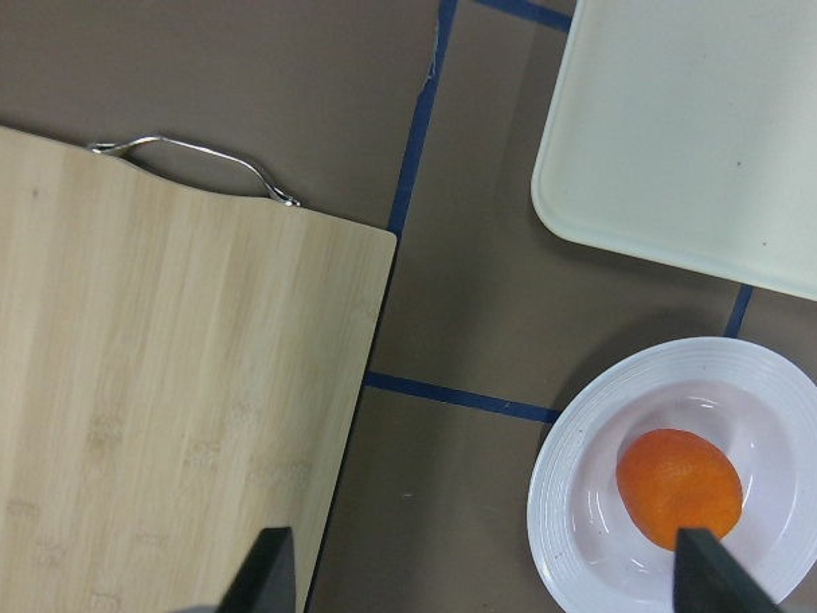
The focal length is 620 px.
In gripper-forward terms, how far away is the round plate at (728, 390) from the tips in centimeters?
26.1 centimetres.
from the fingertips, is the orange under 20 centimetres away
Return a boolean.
False
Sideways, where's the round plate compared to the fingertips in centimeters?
19.1 centimetres to the right.
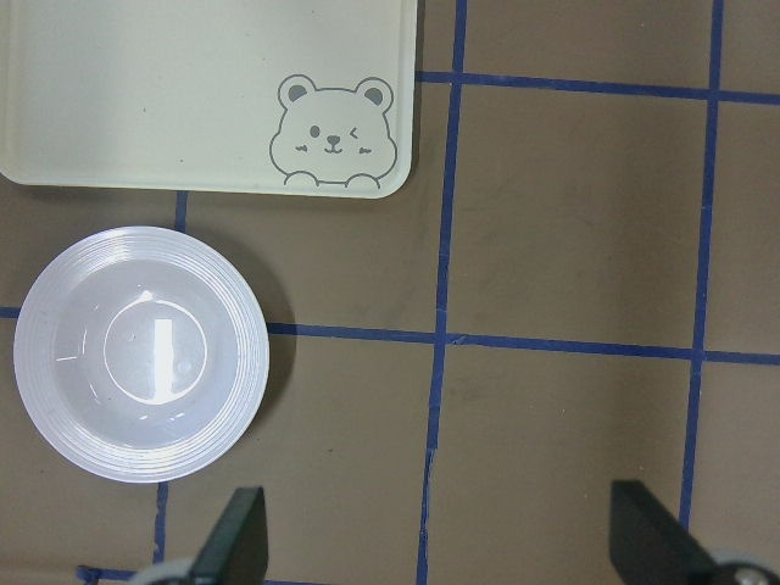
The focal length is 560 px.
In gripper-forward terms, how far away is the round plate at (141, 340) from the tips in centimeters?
35.9 centimetres.
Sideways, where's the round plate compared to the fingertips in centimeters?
24.4 centimetres to the left.
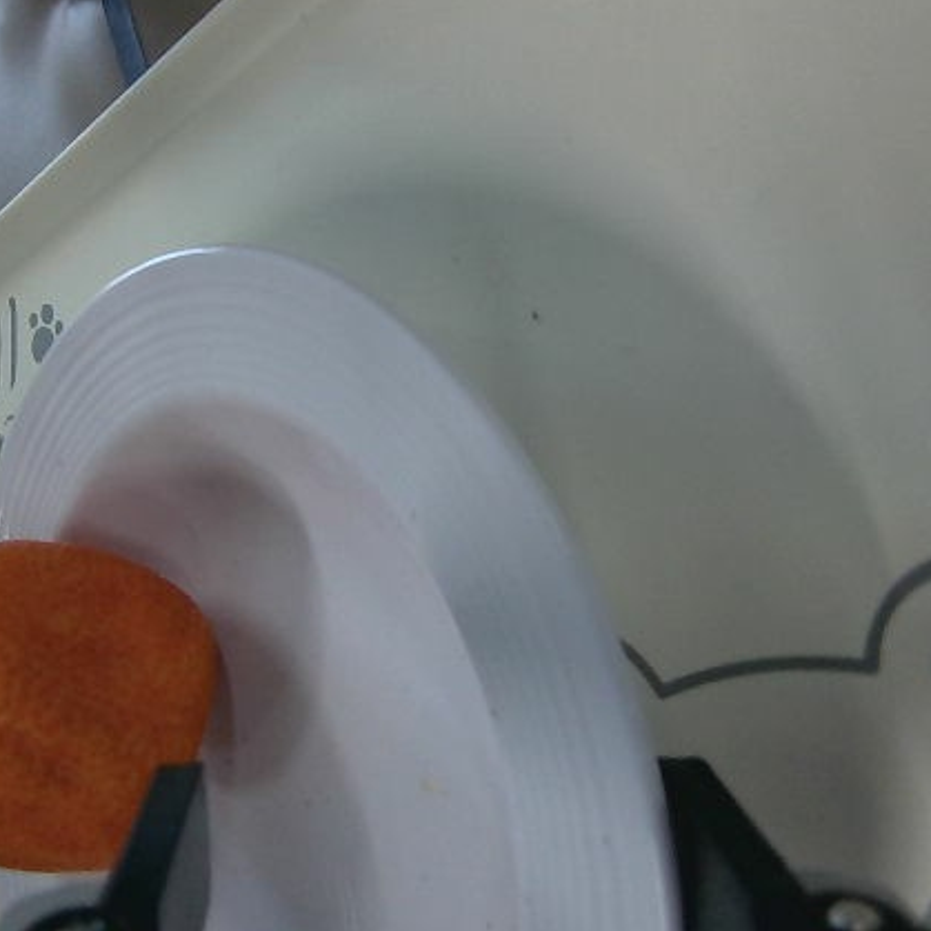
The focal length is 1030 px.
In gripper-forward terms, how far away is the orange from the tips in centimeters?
4.0 centimetres.
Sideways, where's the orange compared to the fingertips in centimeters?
6.9 centimetres to the left.
